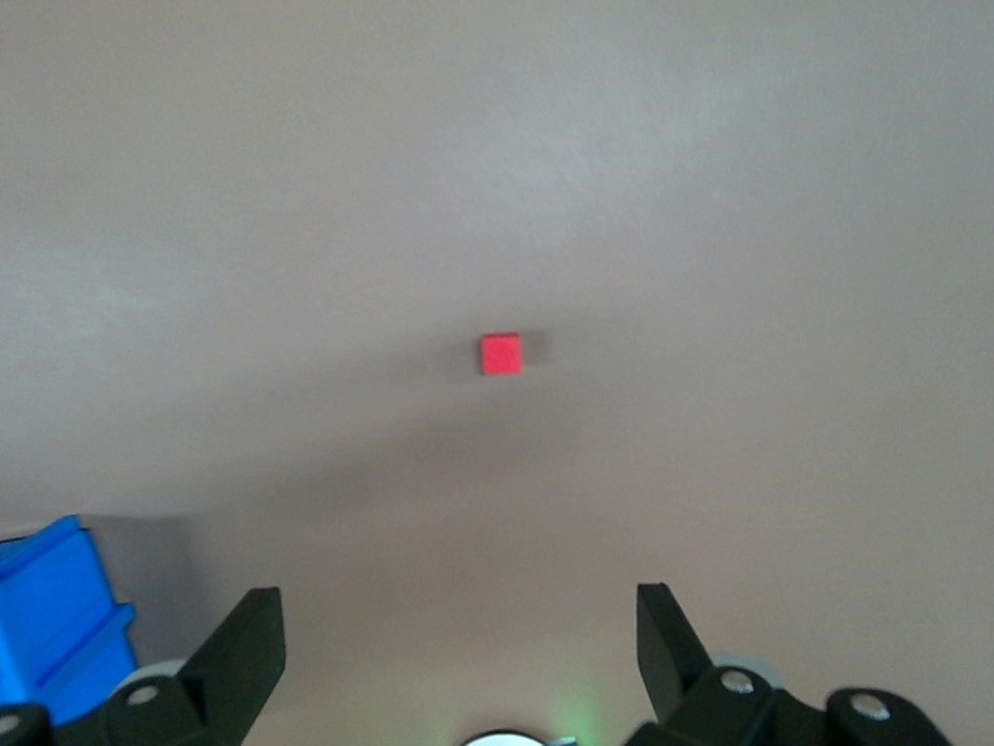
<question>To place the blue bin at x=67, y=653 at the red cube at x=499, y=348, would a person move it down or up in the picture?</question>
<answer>up</answer>
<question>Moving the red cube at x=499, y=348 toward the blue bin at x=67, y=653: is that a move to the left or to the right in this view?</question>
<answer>left</answer>
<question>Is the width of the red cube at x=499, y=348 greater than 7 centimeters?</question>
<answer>no</answer>
